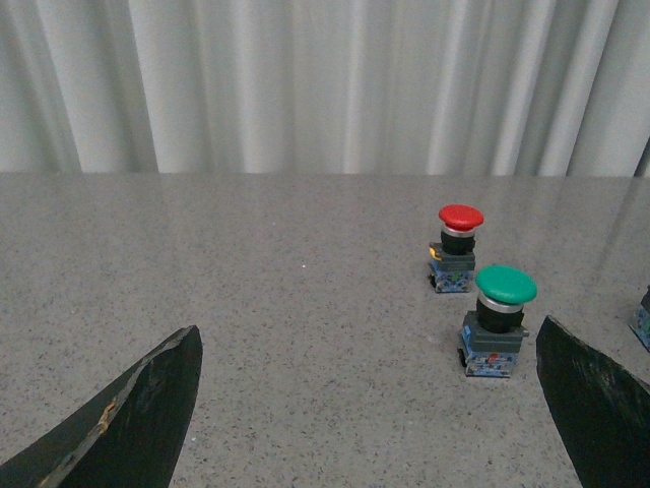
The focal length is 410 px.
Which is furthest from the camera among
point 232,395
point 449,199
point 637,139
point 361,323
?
point 637,139

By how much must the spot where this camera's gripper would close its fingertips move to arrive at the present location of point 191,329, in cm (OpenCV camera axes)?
(-4.2, 0.1, -0.5)

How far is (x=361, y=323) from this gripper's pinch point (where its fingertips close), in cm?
24.0

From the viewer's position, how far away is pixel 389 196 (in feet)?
1.959

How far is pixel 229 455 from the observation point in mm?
232

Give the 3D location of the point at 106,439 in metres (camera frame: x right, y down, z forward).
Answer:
(-0.034, 0.030, 0.063)

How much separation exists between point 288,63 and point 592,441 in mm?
629

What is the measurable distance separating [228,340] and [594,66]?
61.4 cm

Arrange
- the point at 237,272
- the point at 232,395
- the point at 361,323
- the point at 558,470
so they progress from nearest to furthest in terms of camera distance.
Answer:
1. the point at 558,470
2. the point at 232,395
3. the point at 361,323
4. the point at 237,272

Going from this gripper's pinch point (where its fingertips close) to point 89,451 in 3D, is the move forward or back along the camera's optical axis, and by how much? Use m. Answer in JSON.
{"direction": "back", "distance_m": 0.041}

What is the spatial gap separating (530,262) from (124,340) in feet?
1.301

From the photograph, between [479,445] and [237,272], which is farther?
[237,272]

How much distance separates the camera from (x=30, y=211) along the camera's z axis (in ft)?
1.770

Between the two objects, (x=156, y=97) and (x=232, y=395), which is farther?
(x=156, y=97)

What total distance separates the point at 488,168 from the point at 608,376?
657 mm

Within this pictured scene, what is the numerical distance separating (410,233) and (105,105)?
0.516 metres

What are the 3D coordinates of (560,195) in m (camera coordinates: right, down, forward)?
(0.355, -0.082, 0.606)

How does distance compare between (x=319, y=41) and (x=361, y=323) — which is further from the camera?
(x=319, y=41)

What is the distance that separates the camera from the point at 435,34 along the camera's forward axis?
58.0cm

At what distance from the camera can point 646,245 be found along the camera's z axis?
46.2 centimetres

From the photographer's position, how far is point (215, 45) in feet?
1.974

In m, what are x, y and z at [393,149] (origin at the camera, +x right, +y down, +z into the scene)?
(0.113, -0.164, 0.664)

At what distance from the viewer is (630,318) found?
34.8cm

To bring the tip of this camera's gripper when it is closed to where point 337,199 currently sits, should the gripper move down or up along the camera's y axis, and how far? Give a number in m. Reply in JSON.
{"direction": "up", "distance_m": 0.090}

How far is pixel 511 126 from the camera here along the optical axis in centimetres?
62.2

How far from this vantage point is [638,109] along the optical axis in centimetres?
60.1

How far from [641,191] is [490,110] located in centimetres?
26.5
